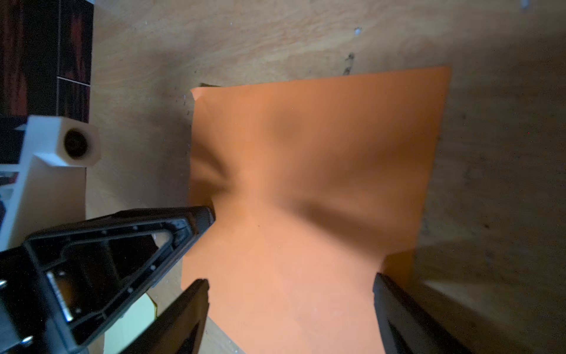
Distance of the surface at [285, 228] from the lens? About 0.129 m
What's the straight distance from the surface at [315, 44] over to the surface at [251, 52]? About 0.054 m
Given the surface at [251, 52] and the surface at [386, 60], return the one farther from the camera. The surface at [251, 52]
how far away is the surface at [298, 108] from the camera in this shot About 0.123 m
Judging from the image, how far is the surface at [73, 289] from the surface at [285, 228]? About 0.121 m
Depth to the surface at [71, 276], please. About 0.109 m
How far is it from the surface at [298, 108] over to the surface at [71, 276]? About 0.156 m
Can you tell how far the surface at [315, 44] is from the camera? About 0.118 m
